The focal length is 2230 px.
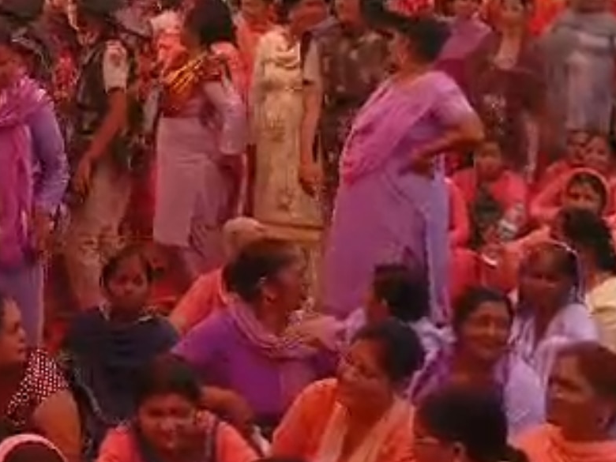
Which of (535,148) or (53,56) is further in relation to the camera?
(535,148)

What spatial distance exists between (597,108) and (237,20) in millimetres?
1780

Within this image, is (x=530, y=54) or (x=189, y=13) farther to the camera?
(x=530, y=54)

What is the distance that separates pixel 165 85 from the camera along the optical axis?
27.3 ft

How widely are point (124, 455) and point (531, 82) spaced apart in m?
5.74

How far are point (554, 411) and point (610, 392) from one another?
14 cm

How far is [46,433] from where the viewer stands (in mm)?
4966

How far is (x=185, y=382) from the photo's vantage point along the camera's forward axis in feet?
15.4

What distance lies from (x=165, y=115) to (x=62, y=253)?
801 millimetres

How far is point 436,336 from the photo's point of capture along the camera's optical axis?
5.57 m

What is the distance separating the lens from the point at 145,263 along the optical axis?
227 inches

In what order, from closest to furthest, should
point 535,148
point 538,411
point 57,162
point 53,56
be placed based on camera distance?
point 538,411 < point 57,162 < point 53,56 < point 535,148

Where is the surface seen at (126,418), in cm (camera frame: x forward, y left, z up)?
(533, 43, -45)

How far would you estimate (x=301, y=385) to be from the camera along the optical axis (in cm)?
580

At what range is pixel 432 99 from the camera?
21.1ft

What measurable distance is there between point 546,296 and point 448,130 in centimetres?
82

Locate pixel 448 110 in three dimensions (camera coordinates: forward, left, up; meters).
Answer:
(6.43, -0.41, 0.35)

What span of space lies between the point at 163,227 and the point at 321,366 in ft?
9.11

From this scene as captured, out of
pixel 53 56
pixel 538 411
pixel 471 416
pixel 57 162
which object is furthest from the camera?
pixel 53 56

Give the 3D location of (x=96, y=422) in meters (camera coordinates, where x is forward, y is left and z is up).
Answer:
(5.44, 0.52, -0.47)

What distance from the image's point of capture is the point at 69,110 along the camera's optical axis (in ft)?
25.7

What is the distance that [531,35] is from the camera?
448 inches
